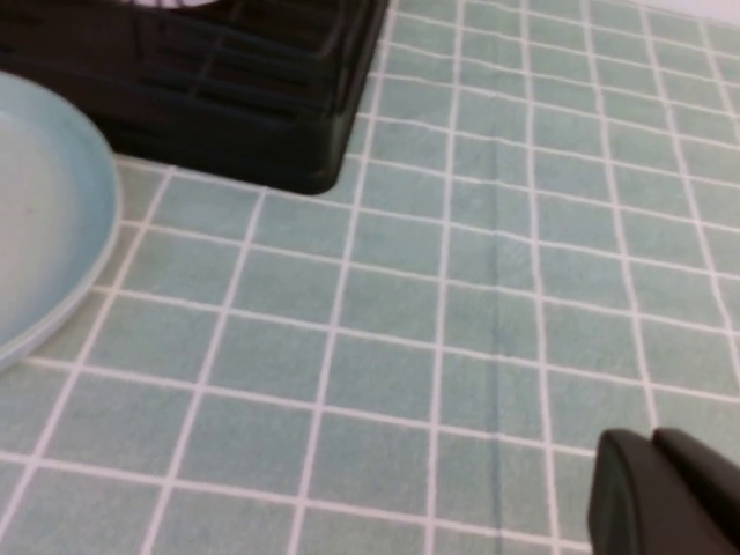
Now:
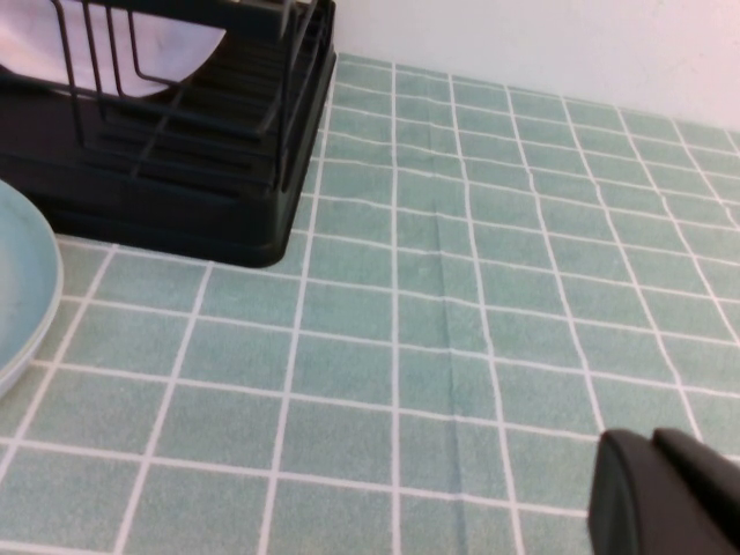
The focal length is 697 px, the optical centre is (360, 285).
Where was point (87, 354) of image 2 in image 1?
[144, 281]
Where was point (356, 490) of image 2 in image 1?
[396, 426]
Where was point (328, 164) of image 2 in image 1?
[387, 81]
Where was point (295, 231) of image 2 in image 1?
[349, 156]
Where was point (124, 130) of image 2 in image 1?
[179, 45]
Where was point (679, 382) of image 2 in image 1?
[729, 327]
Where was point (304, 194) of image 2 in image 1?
[361, 115]
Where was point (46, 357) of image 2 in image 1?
[106, 283]
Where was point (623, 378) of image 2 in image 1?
[674, 323]
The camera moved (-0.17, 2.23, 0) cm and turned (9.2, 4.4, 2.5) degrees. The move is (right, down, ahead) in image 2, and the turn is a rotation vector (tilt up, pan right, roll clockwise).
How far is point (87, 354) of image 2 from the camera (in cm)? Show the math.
Same point in image 1: (144, 281)
Lens distortion: small
With the camera's turn undone = (144, 281) rotated by (-9.2, -4.4, -2.5) degrees = (83, 406)
Parallax in y = 406 - 354 = 52 px
Pixels from centre = 406 - 285 = 121 px
Depth = (focal length * move down - pixels from centre * move ahead) / parallax = (697 * 2.23 - 121 * 0) / 52 = (1554.31 - 0) / 52 = 1554.31 / 52 = 29.9 cm
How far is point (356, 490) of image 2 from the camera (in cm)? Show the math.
Same point in image 1: (396, 426)
Lens distortion: small
With the camera's turn undone = (396, 426) rotated by (-9.2, -4.4, -2.5) degrees = (352, 547)
Parallax in y = 547 - 490 = 57 px
Pixels from centre = 547 - 285 = 262 px
Depth = (focal length * move down - pixels from centre * move ahead) / parallax = (697 * 2.23 - 262 * 0) / 57 = (1554.31 - 0) / 57 = 1554.31 / 57 = 27.3 cm
